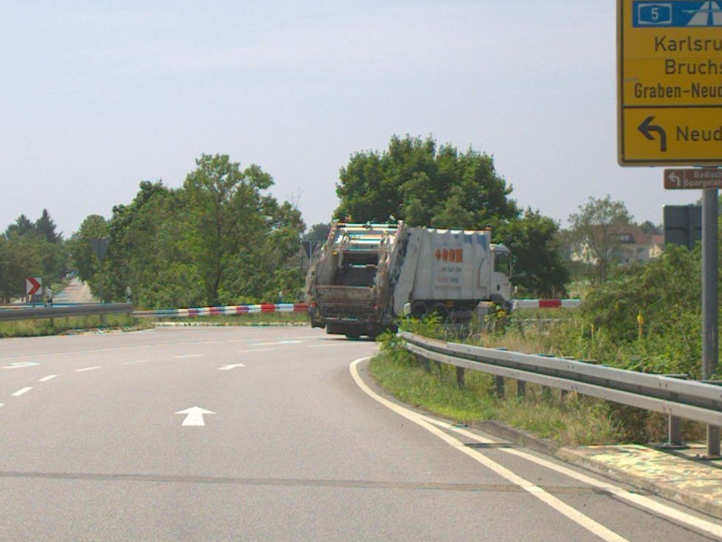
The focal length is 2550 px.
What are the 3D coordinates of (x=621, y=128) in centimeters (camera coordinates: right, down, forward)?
(249, -135, 2460)

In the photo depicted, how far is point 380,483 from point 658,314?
94.0 ft

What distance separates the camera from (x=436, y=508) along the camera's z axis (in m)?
17.1

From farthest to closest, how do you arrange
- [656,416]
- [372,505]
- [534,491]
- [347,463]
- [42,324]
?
[42,324]
[656,416]
[347,463]
[534,491]
[372,505]

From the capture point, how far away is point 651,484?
1926 cm

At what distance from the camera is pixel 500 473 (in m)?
20.4

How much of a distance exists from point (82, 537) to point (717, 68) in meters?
11.5

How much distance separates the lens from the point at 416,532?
15.4 metres

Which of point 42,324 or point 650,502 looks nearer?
point 650,502

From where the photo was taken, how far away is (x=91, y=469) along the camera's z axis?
2035 cm

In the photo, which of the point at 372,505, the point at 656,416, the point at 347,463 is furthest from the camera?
the point at 656,416

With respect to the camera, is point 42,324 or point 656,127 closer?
point 656,127

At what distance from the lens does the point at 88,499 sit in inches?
682

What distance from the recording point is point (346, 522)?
15999 mm

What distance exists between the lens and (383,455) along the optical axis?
73.5ft

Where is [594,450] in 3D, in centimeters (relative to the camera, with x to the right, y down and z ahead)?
(202, 154, 2212)

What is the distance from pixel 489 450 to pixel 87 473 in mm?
4988

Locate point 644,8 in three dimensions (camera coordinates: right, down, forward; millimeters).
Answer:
(2695, -2484, 24536)

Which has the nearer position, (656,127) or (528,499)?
(528,499)

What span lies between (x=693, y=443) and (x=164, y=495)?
5.84 m

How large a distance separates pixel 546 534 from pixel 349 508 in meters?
1.98

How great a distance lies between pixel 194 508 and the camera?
1675 centimetres

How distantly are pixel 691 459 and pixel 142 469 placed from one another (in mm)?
4445
